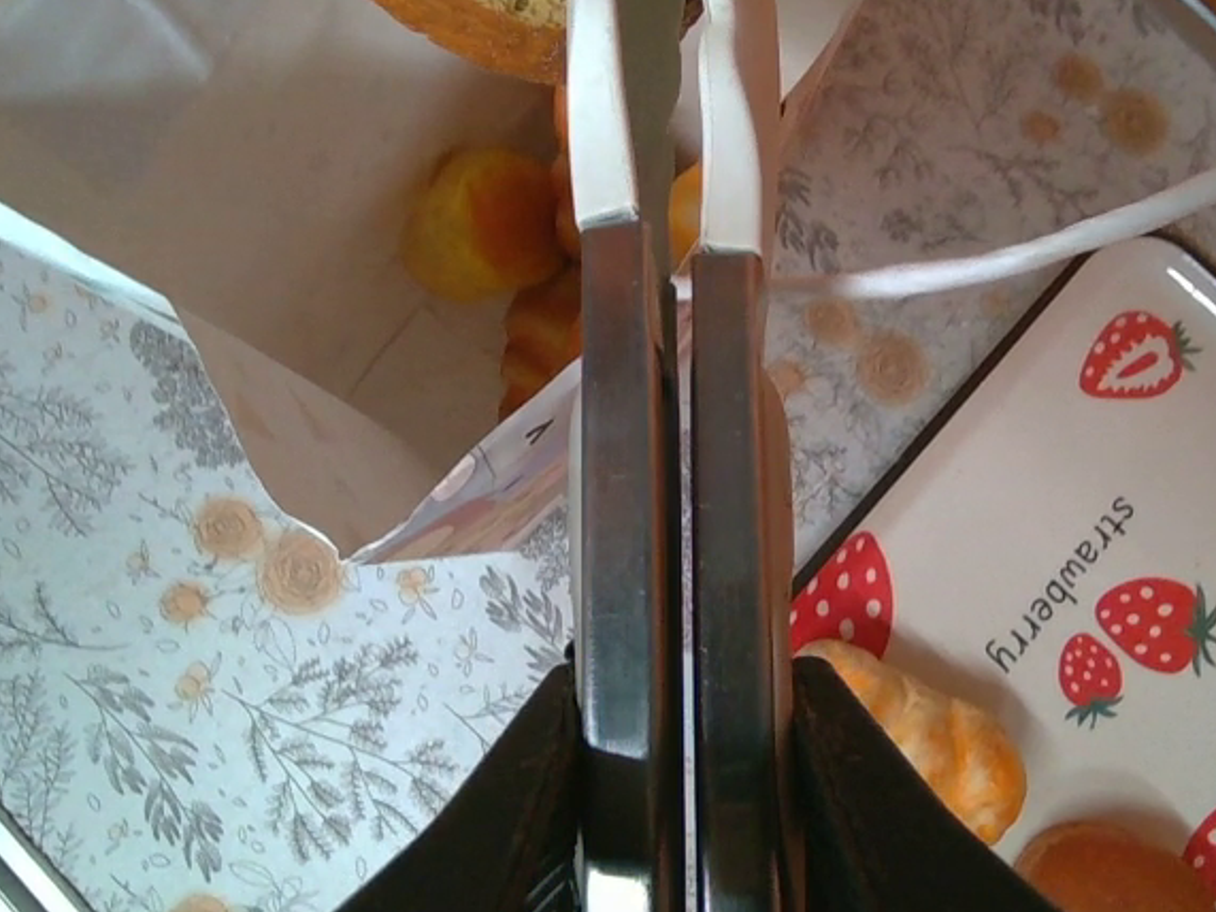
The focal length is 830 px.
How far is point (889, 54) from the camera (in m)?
0.452
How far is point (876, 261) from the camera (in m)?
0.432
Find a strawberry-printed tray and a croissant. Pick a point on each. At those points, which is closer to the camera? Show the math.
Strawberry-printed tray: pixel (1102, 555), depth ≈ 41.3 cm
Croissant: pixel (950, 740), depth ≈ 35.3 cm
Depths: 35.3 < 41.3
Closer to the camera: croissant
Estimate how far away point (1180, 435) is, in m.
0.425
